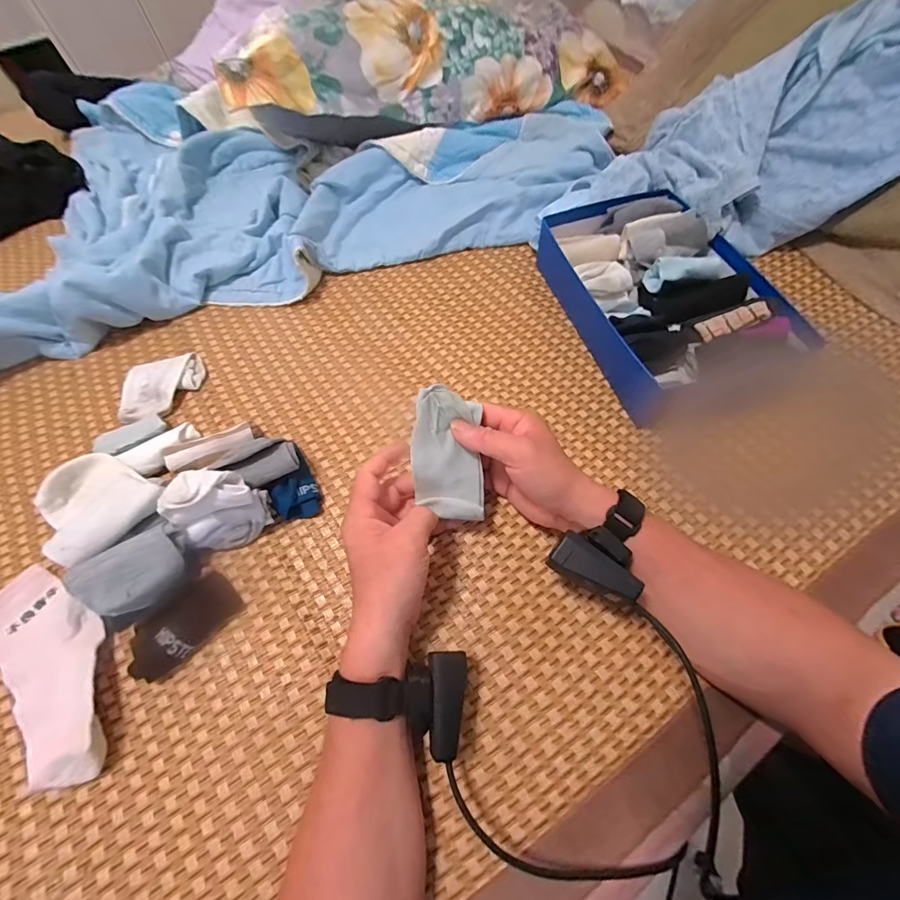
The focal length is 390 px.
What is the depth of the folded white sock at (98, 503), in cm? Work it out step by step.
Edges: (50, 561), (152, 480)
True span: about 13.3 cm
Span in the image = sqrt((152 - 50)^2 + (561 - 480)^2) = 130 px
Depth = focal length * true span / span in the image = 390 * 13.3 / 130 = 39.9 cm
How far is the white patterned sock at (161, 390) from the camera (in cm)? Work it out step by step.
Edges: (120, 397), (207, 376)
True span: about 11.4 cm
Span in the image = sqrt((207 - 120)^2 + (397 - 376)^2) = 89 px
Depth = focal length * true span / span in the image = 390 * 11.4 / 89 = 50.0 cm
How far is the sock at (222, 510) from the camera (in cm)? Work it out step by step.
Edges: (157, 511), (271, 511)
True span: about 10.9 cm
Span in the image = 271 - 157 = 114 px
Depth = focal length * true span / span in the image = 390 * 10.9 / 114 = 37.3 cm
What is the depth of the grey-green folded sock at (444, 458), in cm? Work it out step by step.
Edges: (445, 385), (448, 521)
True span: about 12.3 cm
Span in the image = sqrt((448 - 445)^2 + (521 - 385)^2) = 136 px
Depth = focal length * true span / span in the image = 390 * 12.3 / 136 = 35.3 cm
